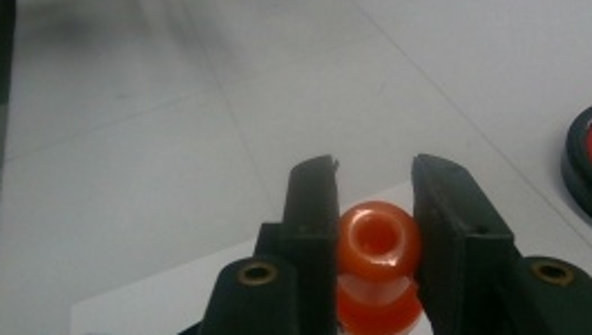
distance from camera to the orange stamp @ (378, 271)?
The distance between the lens and the orange stamp @ (378, 271) is 8.6 centimetres.

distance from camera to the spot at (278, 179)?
The distance between the lens and the spot at (278, 179) is 20.2 centimetres.

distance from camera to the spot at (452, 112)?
The distance between the lens and the spot at (452, 112) is 21.1 centimetres.

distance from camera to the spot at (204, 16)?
The distance between the lens and the spot at (204, 16) is 30.2 centimetres.

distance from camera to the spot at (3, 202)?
The distance between the lens and the spot at (3, 202) is 22.0 centimetres.

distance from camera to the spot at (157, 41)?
The distance between the lens and the spot at (157, 41) is 29.2 centimetres.

